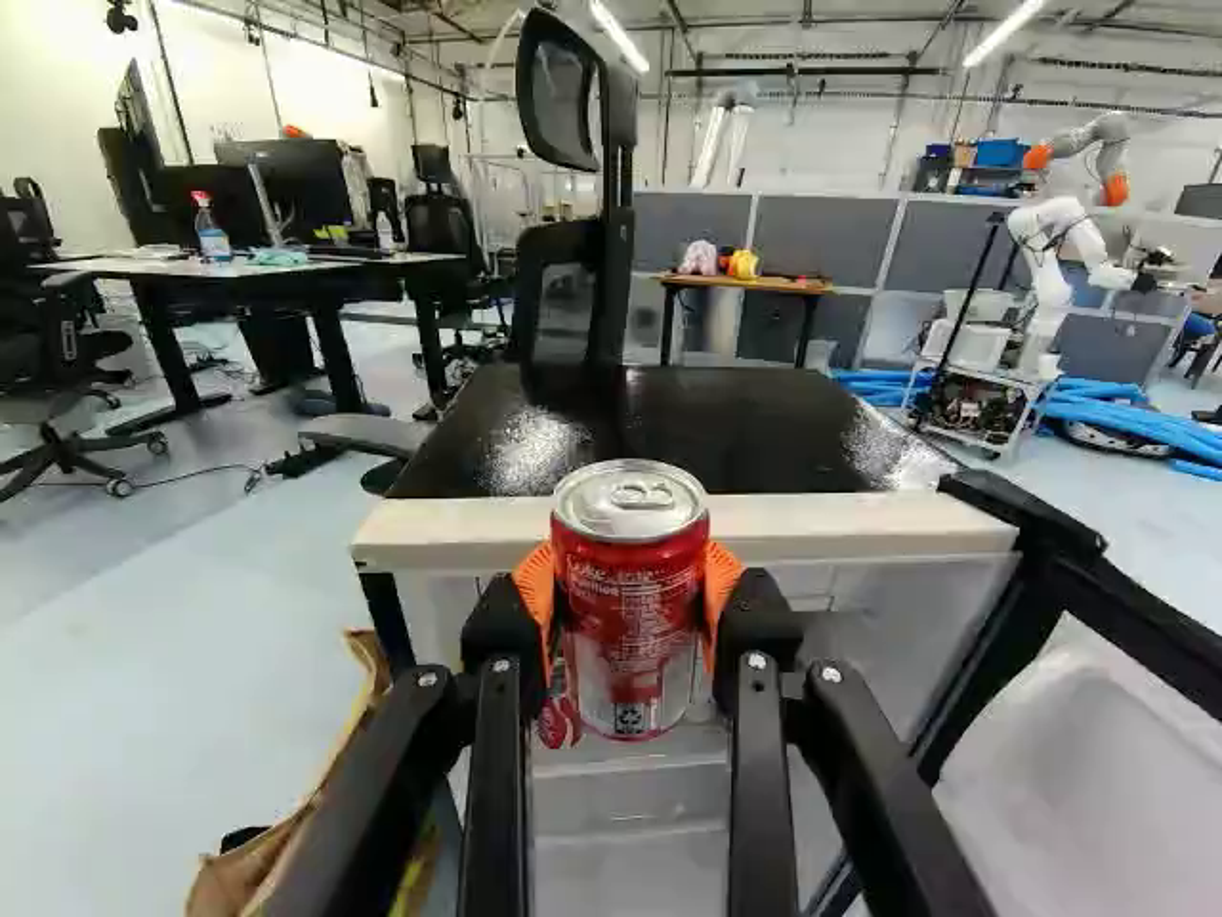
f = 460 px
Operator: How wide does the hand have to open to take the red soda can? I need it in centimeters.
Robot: Approximately 4.4 cm.
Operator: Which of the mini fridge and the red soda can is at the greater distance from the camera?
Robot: The mini fridge.
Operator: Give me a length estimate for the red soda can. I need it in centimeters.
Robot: Approximately 11.1 cm.
